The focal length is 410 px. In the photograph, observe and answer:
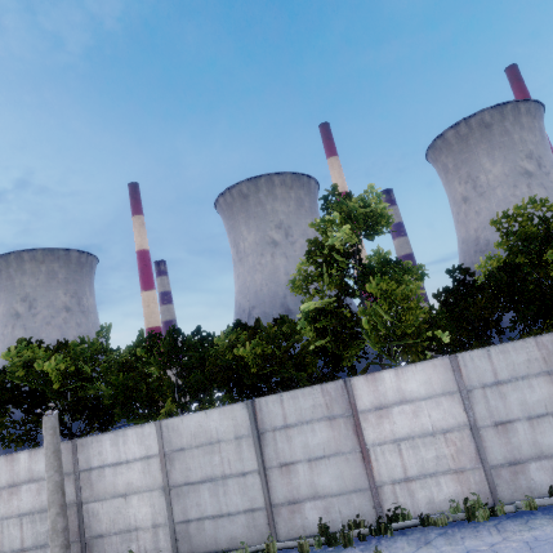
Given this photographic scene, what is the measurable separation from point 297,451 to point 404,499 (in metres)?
3.01

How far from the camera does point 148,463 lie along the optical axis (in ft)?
41.0

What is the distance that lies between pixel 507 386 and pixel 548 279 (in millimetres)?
10504

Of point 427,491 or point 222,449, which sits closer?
point 427,491

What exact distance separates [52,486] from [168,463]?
122 inches

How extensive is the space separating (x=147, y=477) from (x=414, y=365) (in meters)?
8.37

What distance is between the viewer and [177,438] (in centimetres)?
1240

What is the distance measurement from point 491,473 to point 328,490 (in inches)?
165

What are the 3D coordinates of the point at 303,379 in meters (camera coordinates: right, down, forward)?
(0.98, 3.56, 14.25)

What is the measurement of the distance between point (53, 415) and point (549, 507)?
1321cm

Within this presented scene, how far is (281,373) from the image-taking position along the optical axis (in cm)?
1422

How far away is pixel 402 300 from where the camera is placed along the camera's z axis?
41.8 ft

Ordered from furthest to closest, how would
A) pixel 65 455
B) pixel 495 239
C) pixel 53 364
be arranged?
pixel 495 239, pixel 53 364, pixel 65 455

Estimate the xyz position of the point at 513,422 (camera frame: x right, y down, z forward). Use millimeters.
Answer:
(6042, 3708, 10197)

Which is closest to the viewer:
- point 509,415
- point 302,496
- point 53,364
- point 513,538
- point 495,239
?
point 513,538

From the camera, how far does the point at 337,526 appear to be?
10.9 metres

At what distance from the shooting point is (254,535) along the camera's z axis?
11.4m

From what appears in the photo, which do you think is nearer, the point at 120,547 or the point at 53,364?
the point at 120,547

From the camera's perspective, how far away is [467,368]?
35.0 ft

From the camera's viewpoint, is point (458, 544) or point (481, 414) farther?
point (481, 414)

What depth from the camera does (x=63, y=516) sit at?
11.9 m

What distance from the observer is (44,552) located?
12894mm

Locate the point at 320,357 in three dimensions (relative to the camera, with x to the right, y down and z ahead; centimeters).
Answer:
(166, 299, 1512)
